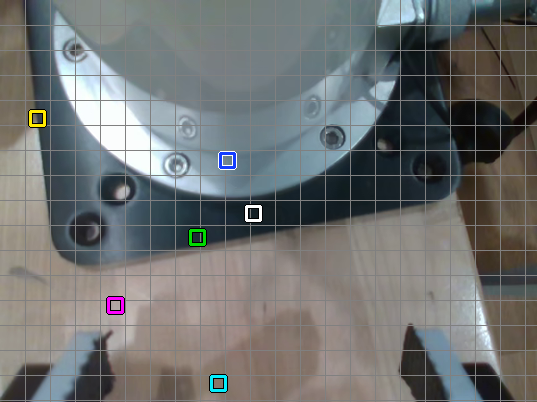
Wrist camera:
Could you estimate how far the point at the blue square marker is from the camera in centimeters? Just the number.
17.4

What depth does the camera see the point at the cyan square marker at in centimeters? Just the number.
17.8

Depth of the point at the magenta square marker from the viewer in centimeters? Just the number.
18.1

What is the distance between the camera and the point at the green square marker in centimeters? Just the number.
18.2

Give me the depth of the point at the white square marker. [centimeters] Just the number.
18.4

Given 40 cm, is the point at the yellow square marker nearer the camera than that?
Yes.

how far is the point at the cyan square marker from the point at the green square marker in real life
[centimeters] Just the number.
5.1

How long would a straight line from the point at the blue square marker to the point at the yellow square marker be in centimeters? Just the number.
7.1

